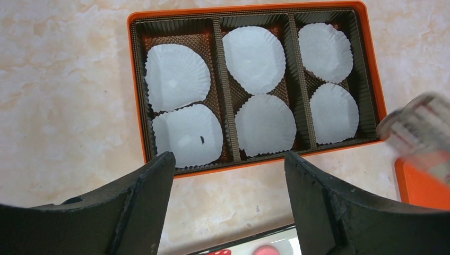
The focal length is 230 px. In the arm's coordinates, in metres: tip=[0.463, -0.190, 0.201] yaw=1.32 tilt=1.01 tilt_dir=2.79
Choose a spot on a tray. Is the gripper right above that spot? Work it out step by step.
Tray: pixel (192, 27)
Where the gripper would land: (208, 158)
Gap right in the picture: about -0.026 m
Gap up in the picture: about 0.176 m
Picture right, in the arm's axes = (cos(yaw), sin(yaw)) = (cos(1.32), sin(1.32)) = (0.248, 0.969)
Picture up, in the arm's axes = (-sin(yaw), cos(yaw)) = (-0.969, 0.248)
Move = gap right * picture right + gap up * picture up = -0.026 * (0.248, 0.969) + 0.176 * (-0.969, 0.248) = (-0.177, 0.018) m
Goal = tip + move = (0.463, -0.190) + (-0.177, 0.018) = (0.286, -0.172) m
Distance to move = sqrt((-0.177)^2 + 0.018^2) = 0.178 m
Lined up (within 0.02 m)? 0.178 >= 0.02, so no
